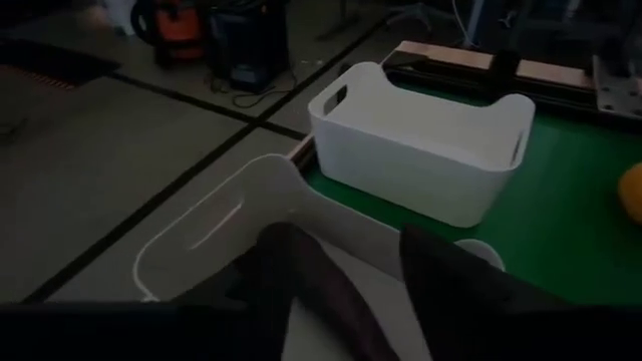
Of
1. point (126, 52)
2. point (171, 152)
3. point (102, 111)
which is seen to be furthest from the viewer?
point (126, 52)

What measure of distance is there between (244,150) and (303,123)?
0.40 m

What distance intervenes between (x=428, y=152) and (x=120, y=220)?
154.1 cm

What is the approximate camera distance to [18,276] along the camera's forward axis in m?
1.24

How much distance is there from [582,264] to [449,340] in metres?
0.28

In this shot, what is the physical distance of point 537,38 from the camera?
206.5cm

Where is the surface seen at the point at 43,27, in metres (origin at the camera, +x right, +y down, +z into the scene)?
(-2.832, -1.581, 3.261)

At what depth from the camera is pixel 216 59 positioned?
7.479ft

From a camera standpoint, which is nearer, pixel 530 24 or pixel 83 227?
pixel 83 227

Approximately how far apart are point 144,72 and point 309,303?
283.3 centimetres

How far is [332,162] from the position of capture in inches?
13.53

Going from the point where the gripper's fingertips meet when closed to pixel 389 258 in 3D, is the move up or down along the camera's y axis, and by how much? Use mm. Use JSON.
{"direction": "down", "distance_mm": 41}

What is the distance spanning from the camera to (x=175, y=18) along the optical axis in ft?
7.63

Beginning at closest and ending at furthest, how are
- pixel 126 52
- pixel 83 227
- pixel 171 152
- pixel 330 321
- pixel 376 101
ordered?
pixel 330 321 < pixel 376 101 < pixel 83 227 < pixel 171 152 < pixel 126 52

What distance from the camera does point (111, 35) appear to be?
10.187ft

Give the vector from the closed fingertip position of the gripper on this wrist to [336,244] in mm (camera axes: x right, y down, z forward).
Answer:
(2, 35, 179)

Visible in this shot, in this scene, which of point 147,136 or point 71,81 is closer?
point 147,136

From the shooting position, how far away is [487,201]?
277 millimetres

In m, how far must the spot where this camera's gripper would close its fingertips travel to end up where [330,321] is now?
0.14

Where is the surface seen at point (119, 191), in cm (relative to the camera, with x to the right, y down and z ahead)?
(-98.9, 3.6, 156.9)

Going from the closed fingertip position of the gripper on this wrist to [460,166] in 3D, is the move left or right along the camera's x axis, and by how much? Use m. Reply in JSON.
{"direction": "right", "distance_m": 0.099}

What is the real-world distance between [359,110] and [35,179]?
196.6cm

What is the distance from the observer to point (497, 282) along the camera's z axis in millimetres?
66

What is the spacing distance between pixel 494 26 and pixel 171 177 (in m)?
2.64

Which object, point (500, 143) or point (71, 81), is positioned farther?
point (71, 81)

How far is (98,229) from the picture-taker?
140.1cm

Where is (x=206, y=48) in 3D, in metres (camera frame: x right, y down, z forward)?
(-0.839, -0.967, 2.314)
